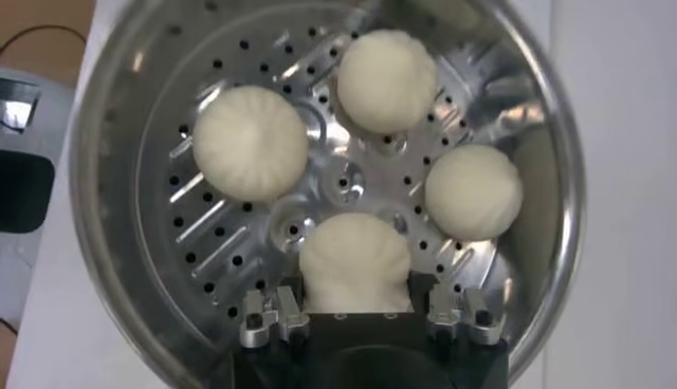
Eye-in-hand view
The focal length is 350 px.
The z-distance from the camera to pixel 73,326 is 33.5 centimeters.
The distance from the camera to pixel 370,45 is 23.1 centimeters.
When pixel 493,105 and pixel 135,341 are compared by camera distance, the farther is pixel 493,105.
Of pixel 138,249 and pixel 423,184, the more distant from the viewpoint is pixel 423,184.
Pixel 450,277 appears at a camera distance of 26.3 centimeters.
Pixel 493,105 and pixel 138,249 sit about 27.3 centimeters from each other.
